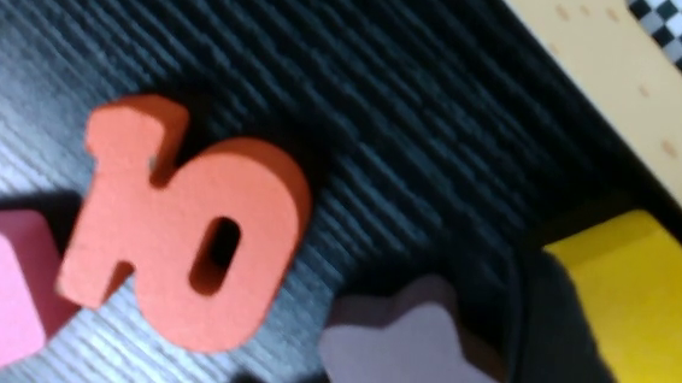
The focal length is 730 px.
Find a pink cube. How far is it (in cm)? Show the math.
Pixel: (24, 307)
Opposite edges: (31, 211), (31, 353)
Apparent span = 353 − 211 = 142 px
Real span ≈ 2.2 cm
Distance = focal length × real span ÷ apparent span = 730 × 2.2 ÷ 142 = 11.3 cm
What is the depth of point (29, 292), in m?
0.110
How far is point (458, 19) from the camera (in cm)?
10.8
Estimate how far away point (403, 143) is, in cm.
11.2
